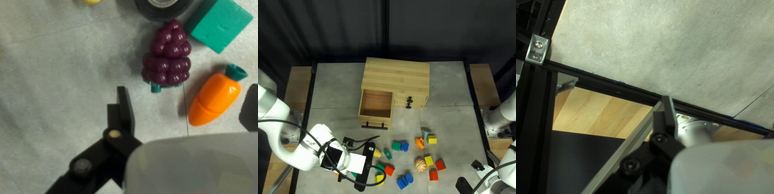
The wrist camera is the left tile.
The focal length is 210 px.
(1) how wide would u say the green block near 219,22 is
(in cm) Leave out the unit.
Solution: 4.3
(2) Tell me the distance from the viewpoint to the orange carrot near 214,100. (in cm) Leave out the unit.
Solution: 21.7
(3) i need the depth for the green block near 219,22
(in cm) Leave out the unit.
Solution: 18.2
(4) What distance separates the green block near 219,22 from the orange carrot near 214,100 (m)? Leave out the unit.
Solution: 0.079
